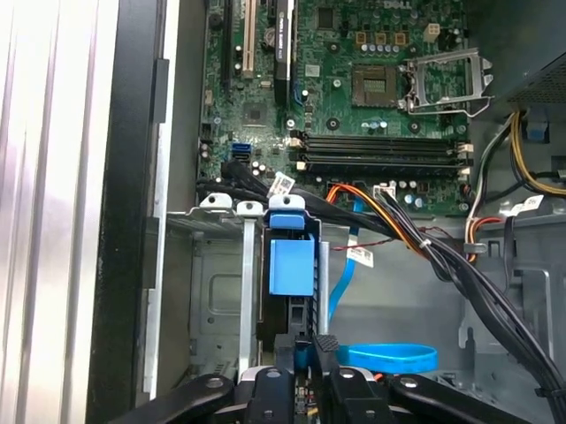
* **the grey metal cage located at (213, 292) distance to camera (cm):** 32
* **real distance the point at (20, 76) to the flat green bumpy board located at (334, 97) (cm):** 31
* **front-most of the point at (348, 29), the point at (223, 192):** point at (223, 192)
